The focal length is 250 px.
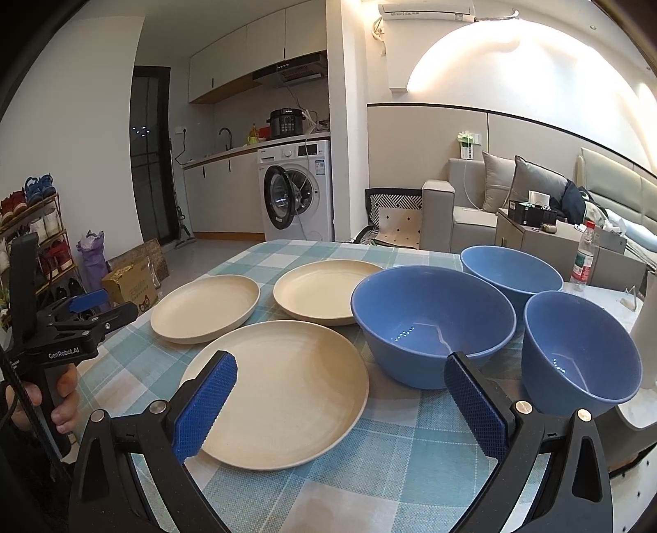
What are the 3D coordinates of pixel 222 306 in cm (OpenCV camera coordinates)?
(-20.2, 3.9, 39.8)

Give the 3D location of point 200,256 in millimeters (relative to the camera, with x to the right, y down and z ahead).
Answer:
(-1275, -246, 2031)

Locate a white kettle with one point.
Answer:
(646, 339)

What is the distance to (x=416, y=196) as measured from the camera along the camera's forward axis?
199.7 centimetres

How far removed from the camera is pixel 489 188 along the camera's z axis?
4.931ft

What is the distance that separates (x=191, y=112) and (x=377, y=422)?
330.5 cm

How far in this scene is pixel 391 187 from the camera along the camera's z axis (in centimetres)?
204.0

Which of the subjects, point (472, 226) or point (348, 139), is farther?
point (348, 139)

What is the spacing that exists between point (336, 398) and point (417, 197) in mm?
2069

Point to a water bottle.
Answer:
(582, 258)

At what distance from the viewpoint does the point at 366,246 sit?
636 millimetres

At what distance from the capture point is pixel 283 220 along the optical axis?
1701mm

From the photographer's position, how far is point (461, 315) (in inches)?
10.90

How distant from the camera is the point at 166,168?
6.581 ft

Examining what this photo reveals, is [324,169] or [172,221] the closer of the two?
[324,169]

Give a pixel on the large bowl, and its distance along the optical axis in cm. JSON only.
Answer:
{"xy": [431, 324], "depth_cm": 29.5}

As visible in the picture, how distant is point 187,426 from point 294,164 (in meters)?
1.87

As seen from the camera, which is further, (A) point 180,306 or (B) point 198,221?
(B) point 198,221

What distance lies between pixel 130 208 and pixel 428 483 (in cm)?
210.0

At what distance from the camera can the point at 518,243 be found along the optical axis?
2.357 ft
